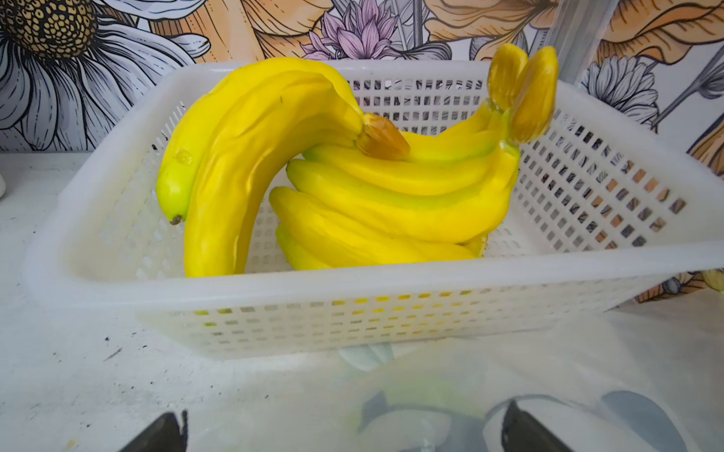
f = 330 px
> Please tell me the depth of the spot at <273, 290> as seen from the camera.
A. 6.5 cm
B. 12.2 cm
B
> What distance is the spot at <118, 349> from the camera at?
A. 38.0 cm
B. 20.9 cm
B
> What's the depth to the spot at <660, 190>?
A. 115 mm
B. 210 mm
B
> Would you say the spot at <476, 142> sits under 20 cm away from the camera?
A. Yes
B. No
B
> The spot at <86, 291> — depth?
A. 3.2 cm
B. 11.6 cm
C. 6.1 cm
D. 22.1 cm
B
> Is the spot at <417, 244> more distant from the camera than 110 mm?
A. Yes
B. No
A
